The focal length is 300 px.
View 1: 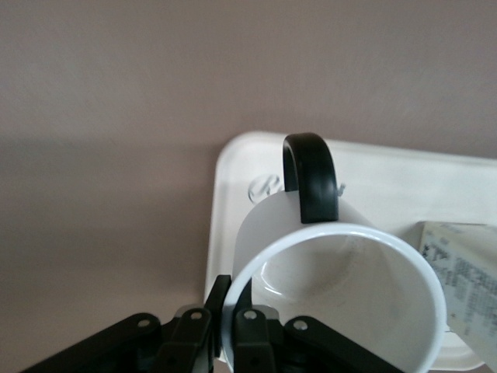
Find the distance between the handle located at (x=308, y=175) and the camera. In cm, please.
From the viewpoint of this photo, the handle located at (x=308, y=175) is 12.3 centimeters away.
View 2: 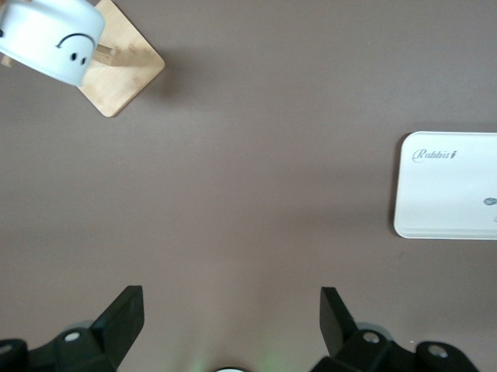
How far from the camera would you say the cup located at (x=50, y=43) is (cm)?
In this image, the depth of the cup located at (x=50, y=43) is roughly 30.5 centimeters.
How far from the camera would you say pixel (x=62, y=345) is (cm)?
The distance between the lens and pixel (x=62, y=345) is 10.0 centimeters.
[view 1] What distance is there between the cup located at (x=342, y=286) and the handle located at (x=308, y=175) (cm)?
The 3D distance between the cup located at (x=342, y=286) and the handle located at (x=308, y=175) comes to 10.6 centimeters.
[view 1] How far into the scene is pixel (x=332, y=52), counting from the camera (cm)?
Looking through the camera, pixel (x=332, y=52) is about 24.9 centimeters away.
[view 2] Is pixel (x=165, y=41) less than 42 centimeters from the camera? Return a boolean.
False
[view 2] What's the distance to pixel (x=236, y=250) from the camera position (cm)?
The camera depth at pixel (x=236, y=250) is 64.6 centimeters.
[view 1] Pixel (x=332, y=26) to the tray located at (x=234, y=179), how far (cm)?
Pixel (x=332, y=26) and the tray located at (x=234, y=179) are 15.0 centimeters apart.
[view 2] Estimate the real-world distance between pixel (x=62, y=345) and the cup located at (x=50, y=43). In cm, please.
As the crow flies, pixel (x=62, y=345) to the cup located at (x=50, y=43) is 32.1 centimeters.
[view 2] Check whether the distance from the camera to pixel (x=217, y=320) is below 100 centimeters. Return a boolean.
True
